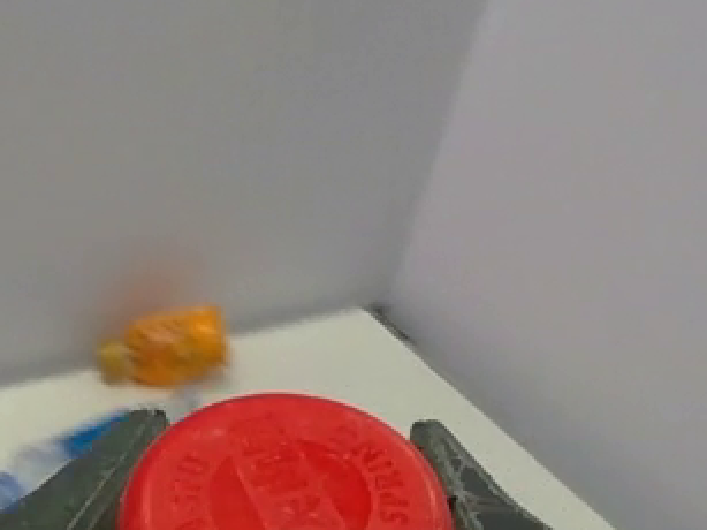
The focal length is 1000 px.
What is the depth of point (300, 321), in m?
1.084
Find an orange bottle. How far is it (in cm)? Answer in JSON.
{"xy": [171, 346], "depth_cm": 90.7}
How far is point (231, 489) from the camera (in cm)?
9.9
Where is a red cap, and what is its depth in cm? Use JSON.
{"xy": [286, 524], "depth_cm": 9.6}
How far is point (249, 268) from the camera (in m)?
1.002
